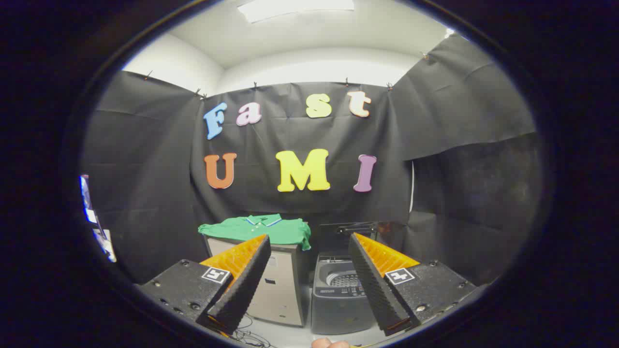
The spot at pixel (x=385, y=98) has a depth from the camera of 107.1 centimetres.
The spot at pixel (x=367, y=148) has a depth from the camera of 108.4 centimetres.
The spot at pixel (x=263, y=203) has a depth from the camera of 110.8 centimetres.
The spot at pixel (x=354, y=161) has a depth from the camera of 108.7 centimetres.
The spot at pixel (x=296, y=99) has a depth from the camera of 111.7 centimetres.
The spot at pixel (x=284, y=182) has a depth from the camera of 109.1 centimetres.
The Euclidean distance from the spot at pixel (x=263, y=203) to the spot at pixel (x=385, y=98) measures 140.7 centimetres.
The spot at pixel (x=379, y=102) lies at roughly 108.5 centimetres from the camera.
